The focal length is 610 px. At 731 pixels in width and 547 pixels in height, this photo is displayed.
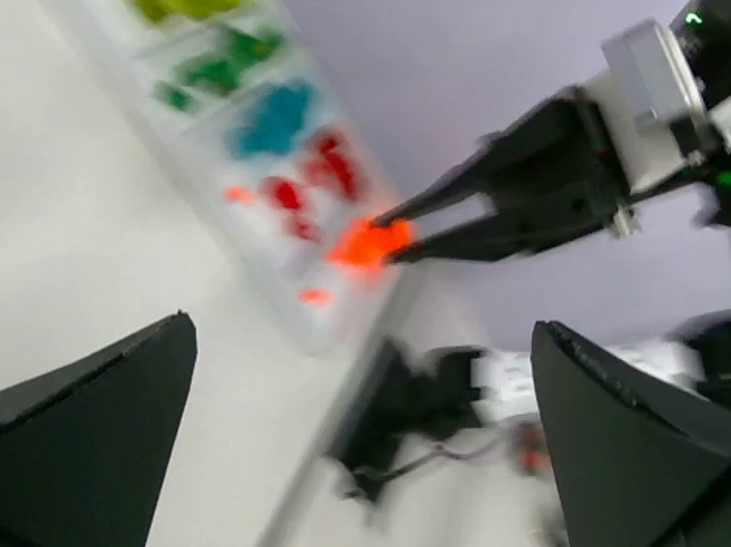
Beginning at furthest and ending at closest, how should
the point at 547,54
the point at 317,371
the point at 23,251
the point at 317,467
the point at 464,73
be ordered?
the point at 464,73
the point at 547,54
the point at 317,371
the point at 317,467
the point at 23,251

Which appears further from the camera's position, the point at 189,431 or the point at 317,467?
the point at 317,467

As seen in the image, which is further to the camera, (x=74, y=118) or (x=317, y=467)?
(x=317, y=467)

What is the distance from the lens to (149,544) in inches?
17.49

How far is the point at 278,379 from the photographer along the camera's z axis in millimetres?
592

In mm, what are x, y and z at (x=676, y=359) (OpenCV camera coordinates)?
(282, 78, 538)

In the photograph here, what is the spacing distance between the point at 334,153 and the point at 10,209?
40.5 centimetres

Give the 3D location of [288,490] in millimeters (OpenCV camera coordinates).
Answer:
(-71, 199, 562)

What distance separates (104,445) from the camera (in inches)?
4.11

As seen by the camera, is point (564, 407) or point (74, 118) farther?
point (74, 118)

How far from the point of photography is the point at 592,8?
65.4cm

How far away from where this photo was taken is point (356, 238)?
0.759 meters

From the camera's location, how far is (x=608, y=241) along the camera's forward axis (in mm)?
805

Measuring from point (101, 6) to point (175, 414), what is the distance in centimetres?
52.0

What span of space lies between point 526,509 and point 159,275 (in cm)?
68.3

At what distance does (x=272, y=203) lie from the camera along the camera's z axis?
652 mm

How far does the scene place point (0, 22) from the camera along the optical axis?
46.5 cm

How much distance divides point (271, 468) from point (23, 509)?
1.621 ft

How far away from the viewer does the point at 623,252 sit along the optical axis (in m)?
0.806

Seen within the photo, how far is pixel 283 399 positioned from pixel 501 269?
1.404 ft

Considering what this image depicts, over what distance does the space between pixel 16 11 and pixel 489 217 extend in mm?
417

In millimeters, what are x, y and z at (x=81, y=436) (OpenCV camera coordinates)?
(-45, 26, 96)

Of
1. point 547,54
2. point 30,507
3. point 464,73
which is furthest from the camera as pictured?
point 464,73
